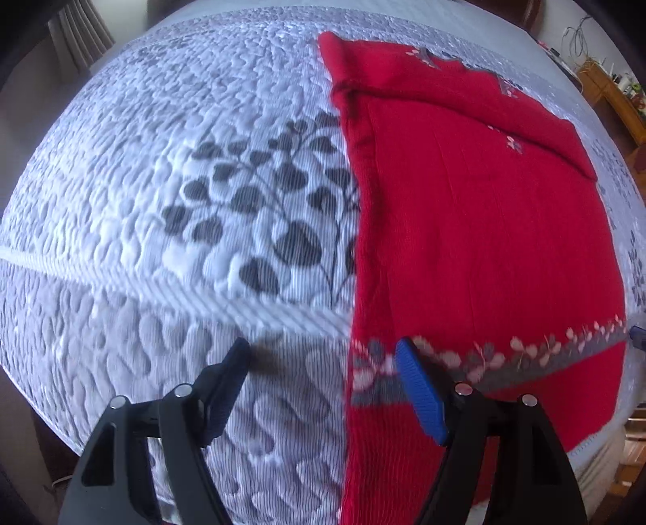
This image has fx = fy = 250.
### What distance separates the small red knit sweater at pixel (485, 226) from the camera?
16.5 centimeters.

### Length of the straight line joining the small red knit sweater at pixel (485, 226) and point (454, 394)?
15.0 centimeters.

### Is point (155, 100) nearer to the point the photo was taken from than point (454, 394)?
Nope.

### What's the length of the vector from point (183, 241) to point (254, 290)?
6.3 centimeters.

